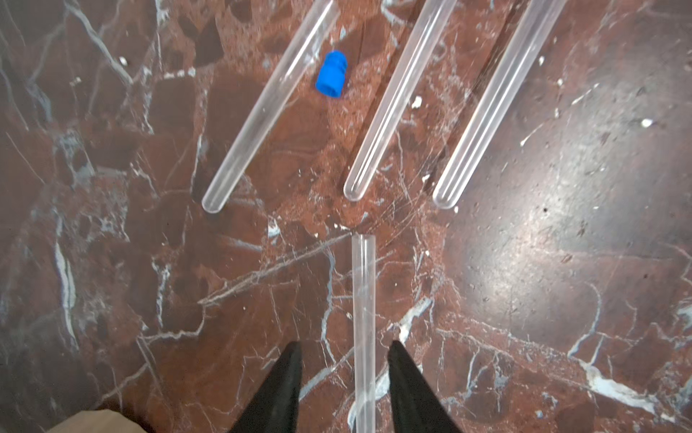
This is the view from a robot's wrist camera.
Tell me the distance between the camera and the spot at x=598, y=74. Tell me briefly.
The camera depth at the spot at x=598, y=74 is 12.5 cm.
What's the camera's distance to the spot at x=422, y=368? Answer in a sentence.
The spot at x=422, y=368 lies at roughly 16.5 cm from the camera.
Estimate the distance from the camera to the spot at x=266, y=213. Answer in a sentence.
The spot at x=266, y=213 appears at a camera distance of 17.5 cm.
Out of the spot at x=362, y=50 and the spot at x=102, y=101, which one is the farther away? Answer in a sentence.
Comparing the spot at x=102, y=101 and the spot at x=362, y=50, the more distant object is the spot at x=102, y=101.
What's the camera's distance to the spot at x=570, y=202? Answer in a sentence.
From the viewpoint of this photo, the spot at x=570, y=202 is 13.5 cm away.
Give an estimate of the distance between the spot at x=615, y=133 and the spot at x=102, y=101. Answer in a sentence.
The spot at x=615, y=133 and the spot at x=102, y=101 are 34.6 cm apart.
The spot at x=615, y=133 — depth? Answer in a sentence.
Looking through the camera, the spot at x=615, y=133 is about 12.7 cm away.
